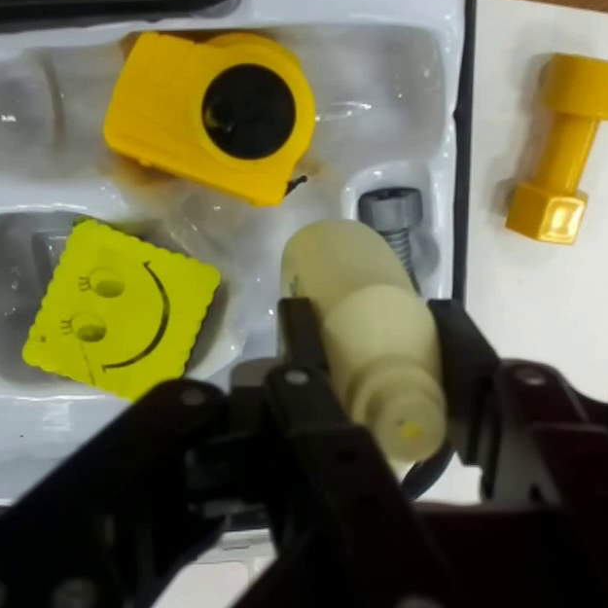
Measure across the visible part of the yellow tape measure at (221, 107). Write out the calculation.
Physical size ≈ 6.3 cm
Opposite edges: (120, 72), (310, 139)
Size in pixels = √((310 − 120)² + (139 − 72)²) = 201 px
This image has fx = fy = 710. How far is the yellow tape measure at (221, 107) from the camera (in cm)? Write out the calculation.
Depth = focal length × physical size / size in pixels = 710 × 6.3 / 201 = 22.3 cm
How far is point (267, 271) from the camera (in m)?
0.25
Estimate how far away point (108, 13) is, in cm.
21.4
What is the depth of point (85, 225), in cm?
22.5
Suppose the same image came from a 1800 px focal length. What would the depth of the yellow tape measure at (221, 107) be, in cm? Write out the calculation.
Depth = focal length × physical size / size in pixels = 1800 × 6.3 / 201 = 56.4 cm
